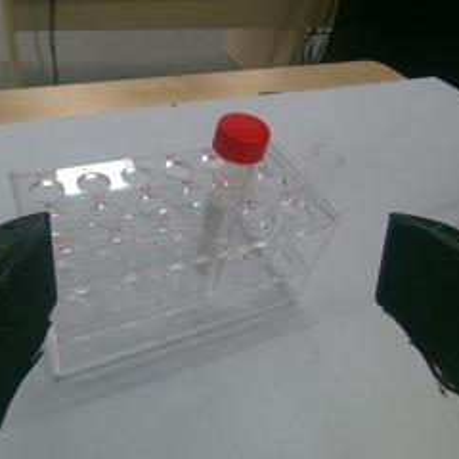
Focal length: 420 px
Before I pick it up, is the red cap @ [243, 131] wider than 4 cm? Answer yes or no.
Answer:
no
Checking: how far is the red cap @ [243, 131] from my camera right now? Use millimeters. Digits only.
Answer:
159
